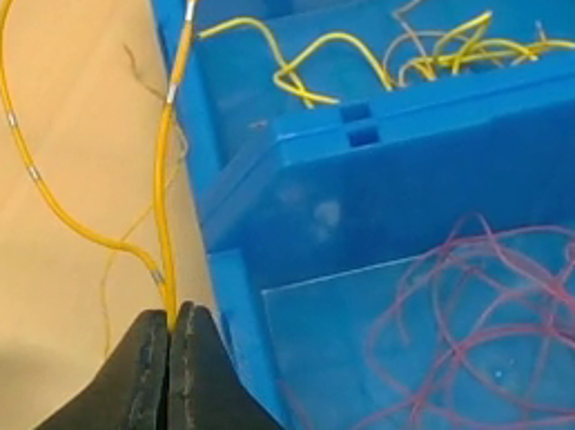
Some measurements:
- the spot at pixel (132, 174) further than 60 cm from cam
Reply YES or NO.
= NO
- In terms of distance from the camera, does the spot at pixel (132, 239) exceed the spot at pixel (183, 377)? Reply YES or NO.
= YES
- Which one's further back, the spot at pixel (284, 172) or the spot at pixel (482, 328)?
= spot at pixel (482, 328)
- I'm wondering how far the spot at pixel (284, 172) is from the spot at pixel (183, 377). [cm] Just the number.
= 21.6
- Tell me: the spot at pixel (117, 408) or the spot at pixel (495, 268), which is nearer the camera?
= spot at pixel (117, 408)
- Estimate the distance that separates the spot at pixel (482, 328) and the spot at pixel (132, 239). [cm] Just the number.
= 16.9
